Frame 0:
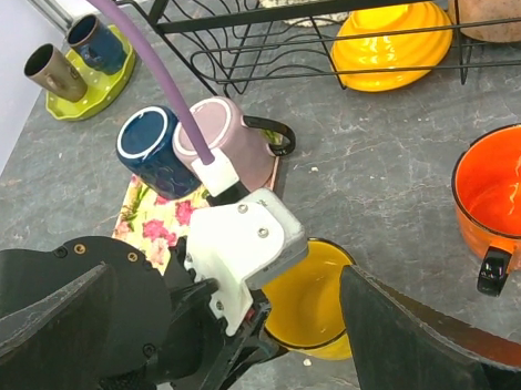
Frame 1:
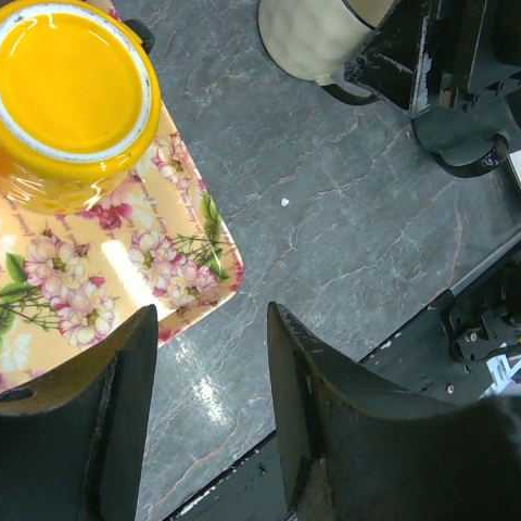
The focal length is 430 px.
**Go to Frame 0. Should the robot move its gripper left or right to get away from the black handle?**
left

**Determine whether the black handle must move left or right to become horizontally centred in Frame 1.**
left

